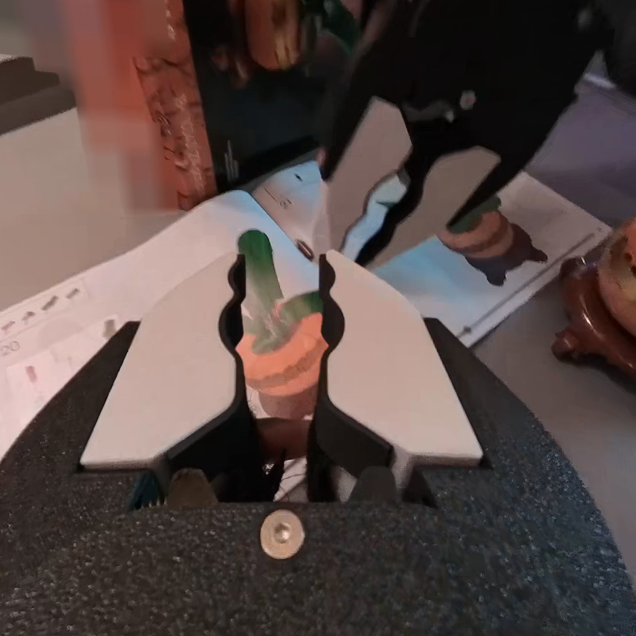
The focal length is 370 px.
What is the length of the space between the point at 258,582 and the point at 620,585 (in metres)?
0.05

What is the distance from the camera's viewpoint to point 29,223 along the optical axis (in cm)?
23.8

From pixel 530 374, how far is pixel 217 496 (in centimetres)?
17.8

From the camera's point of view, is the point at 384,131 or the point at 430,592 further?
the point at 384,131

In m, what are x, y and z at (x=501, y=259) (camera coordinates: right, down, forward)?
(0.122, -0.042, 0.258)

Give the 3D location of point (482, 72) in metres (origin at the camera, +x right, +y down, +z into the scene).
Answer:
(0.061, -0.093, 0.135)

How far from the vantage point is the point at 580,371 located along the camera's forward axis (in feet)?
0.74

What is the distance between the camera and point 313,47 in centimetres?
21.4

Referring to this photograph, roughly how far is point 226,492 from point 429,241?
0.20 meters

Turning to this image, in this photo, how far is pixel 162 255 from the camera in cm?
23.4

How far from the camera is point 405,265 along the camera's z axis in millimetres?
248

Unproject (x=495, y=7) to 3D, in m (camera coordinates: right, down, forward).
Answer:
(0.060, -0.106, 0.120)

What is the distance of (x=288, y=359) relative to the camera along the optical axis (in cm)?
20.5

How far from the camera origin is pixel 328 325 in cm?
10.8

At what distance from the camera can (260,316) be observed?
215mm

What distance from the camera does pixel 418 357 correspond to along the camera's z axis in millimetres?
86

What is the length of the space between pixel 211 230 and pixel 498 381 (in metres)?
0.21

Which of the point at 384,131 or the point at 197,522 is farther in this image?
the point at 384,131

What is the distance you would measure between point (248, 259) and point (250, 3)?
13.7cm

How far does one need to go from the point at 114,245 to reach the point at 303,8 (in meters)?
0.19
